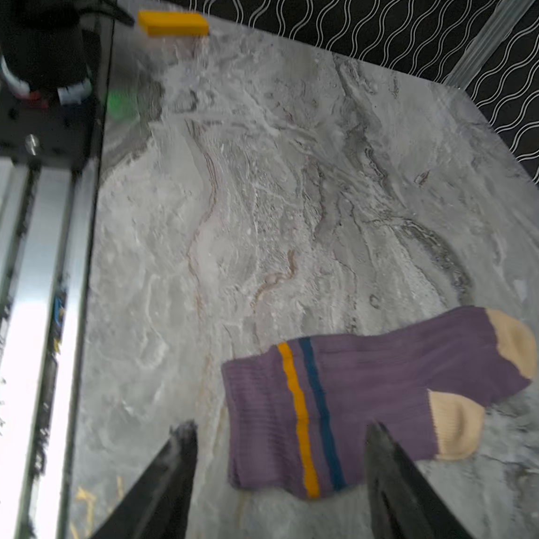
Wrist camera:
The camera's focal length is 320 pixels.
If the gripper moves 64 mm in the direction it points, is it still short of the sock @ column 420, row 378, or not? Yes or no?
Yes.

The sock @ column 420, row 378, relative to the gripper: left side or right side?
right

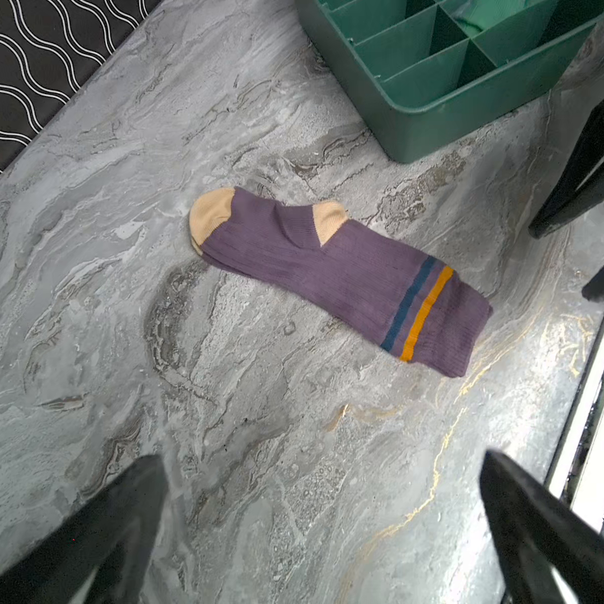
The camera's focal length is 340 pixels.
If the gripper moves 200 mm in the direction it points, is it still short of the green tray @ column 435, row 68, or not? Yes or no?
Yes.

The green tray @ column 435, row 68, relative to the gripper: left side or right side?
right

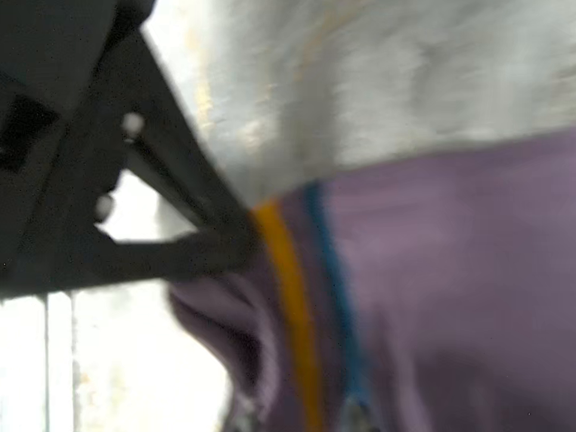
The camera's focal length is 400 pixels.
If the gripper moves 100 mm in the direction it points, is it still short of the cloth @ column 542, row 263, or not? Yes or no?
No.

The cloth @ column 542, row 263, relative to the gripper: left side or right side?
right

